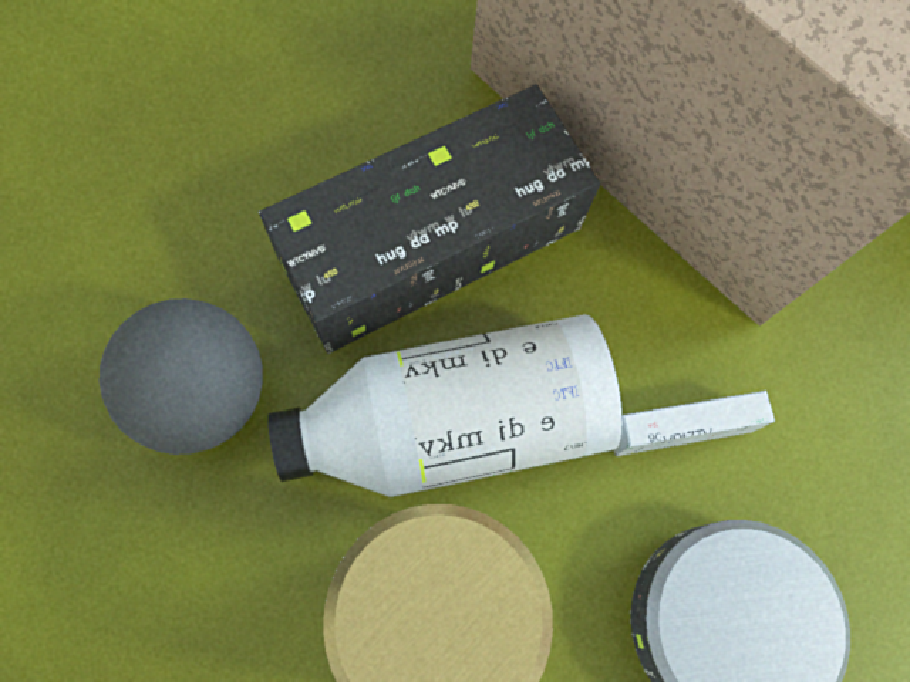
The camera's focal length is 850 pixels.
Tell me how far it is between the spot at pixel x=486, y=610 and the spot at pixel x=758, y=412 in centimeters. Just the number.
17.2
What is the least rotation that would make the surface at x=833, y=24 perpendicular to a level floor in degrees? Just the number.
90
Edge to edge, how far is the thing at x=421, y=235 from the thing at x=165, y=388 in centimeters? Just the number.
2.7
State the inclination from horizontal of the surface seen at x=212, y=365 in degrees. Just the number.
36
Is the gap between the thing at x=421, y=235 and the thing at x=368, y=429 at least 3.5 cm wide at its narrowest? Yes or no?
no
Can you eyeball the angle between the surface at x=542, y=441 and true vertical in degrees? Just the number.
40
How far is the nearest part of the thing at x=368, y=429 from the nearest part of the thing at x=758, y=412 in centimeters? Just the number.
0.7
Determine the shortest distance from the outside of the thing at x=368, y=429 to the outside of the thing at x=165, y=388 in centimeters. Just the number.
0.8
